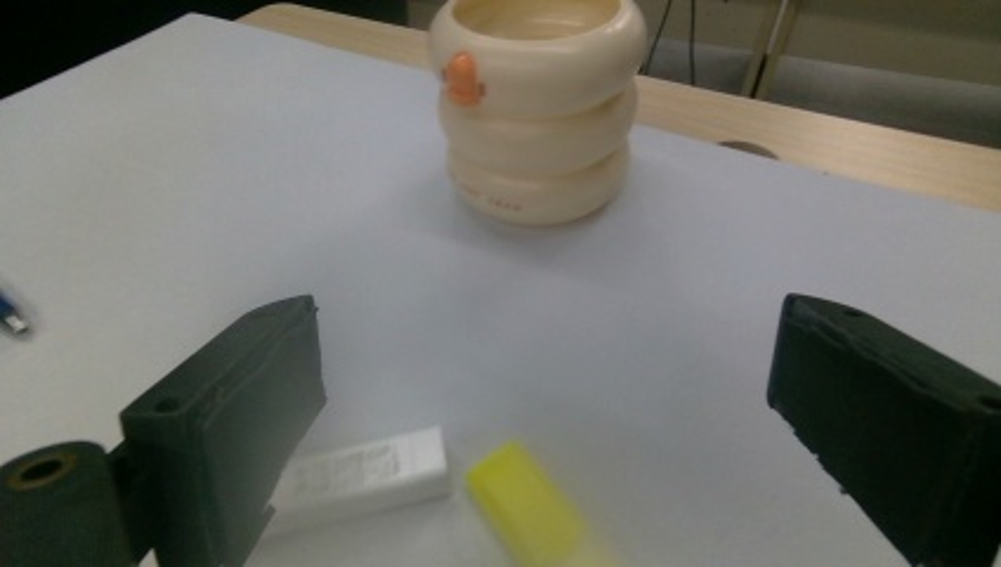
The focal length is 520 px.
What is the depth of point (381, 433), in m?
0.204
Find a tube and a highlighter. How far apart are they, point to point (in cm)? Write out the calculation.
Tube: pixel (364, 471), depth: about 17.3 cm
Highlighter: pixel (537, 502), depth: about 16.9 cm
Offset across the image: about 5.9 cm
Depth offset = 17.3 - 16.9 = 0.4 cm
Distance = sqrt(offset across the image^2 + depth offset^2) = sqrt(5.9^2 + 0.4^2) = 5.9 cm
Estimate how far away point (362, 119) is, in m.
0.364
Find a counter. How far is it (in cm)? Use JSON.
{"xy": [178, 166], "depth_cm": 34.2}
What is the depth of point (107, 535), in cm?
5.5
